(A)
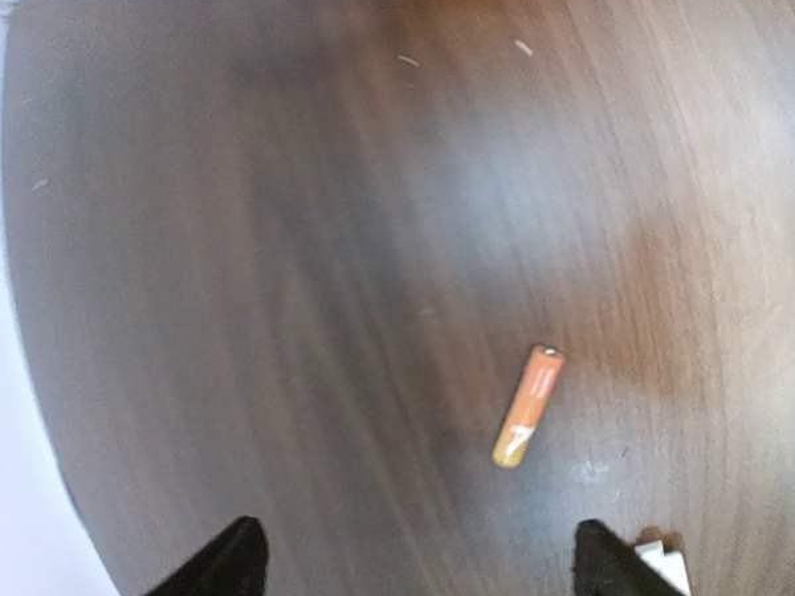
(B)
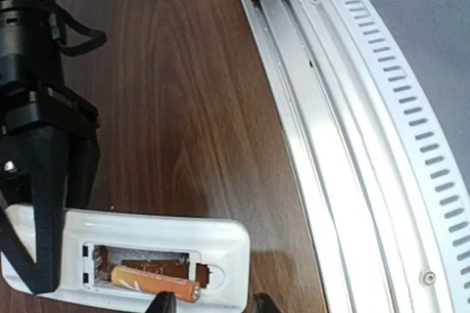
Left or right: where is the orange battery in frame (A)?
right

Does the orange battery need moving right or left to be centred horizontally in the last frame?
right

